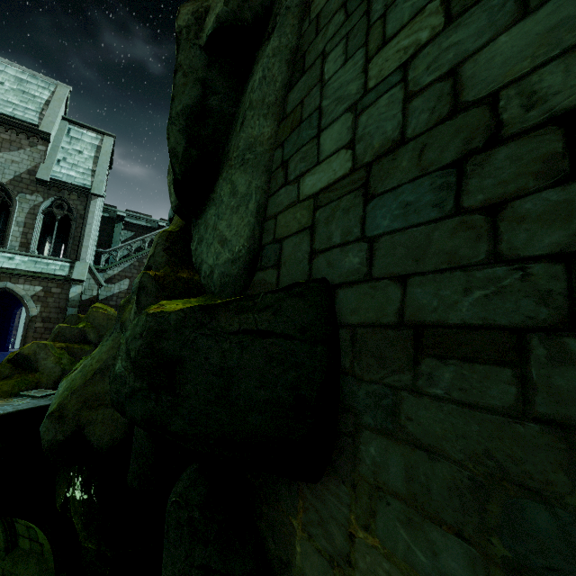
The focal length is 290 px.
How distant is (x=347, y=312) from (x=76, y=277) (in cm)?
2209

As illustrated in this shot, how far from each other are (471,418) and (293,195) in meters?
3.47

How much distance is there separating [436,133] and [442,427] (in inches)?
92.9

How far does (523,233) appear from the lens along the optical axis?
1840 mm

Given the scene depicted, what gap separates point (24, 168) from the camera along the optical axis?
762 inches

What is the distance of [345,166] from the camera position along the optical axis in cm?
342

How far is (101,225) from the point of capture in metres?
24.2

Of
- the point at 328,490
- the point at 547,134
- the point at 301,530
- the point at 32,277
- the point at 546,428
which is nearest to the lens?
the point at 546,428

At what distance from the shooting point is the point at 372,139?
3104 millimetres

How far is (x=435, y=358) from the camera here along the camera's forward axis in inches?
86.3

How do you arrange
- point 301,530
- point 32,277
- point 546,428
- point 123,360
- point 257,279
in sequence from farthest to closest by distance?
point 32,277
point 257,279
point 123,360
point 301,530
point 546,428

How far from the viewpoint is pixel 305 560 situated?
9.89 feet

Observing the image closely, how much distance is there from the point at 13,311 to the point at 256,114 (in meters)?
32.0

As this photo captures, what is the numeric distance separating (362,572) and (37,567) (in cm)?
1487

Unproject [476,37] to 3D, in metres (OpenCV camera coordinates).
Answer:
(1.50, -2.00, 2.29)

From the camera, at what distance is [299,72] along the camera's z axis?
4.76 meters

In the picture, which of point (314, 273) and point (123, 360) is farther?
point (123, 360)

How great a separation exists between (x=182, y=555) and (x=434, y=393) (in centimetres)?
411

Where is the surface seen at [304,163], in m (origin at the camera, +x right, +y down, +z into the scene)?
(0.24, -1.82, 4.20)

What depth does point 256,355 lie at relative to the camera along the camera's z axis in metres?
3.26

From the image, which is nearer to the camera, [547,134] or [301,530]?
[547,134]

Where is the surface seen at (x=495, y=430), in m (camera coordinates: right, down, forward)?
(1.30, 0.90, 1.81)

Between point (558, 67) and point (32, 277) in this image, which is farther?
point (32, 277)
